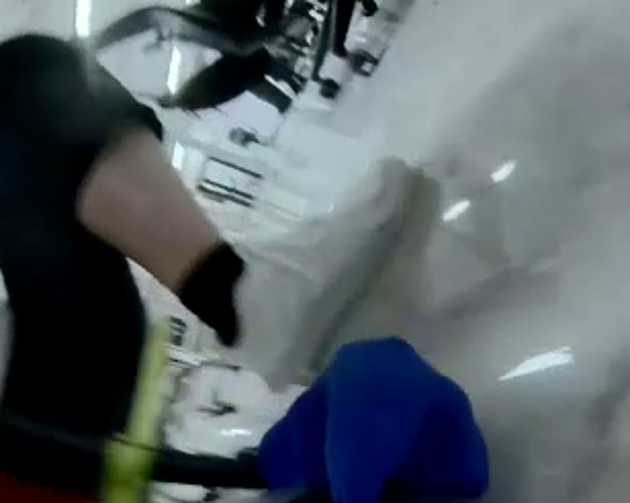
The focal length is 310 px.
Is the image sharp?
No, the image is blurry, with bright glare spots on the shiny surface.
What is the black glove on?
A person's hand
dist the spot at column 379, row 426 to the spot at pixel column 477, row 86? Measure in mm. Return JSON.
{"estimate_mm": 260}
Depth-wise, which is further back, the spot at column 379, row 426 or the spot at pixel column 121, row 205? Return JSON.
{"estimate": "spot at pixel column 121, row 205"}
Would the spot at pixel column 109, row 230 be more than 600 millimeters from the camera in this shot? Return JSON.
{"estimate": false}
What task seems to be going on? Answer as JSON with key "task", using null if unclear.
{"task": null}
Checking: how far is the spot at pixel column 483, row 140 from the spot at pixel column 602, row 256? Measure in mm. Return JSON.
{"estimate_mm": 128}
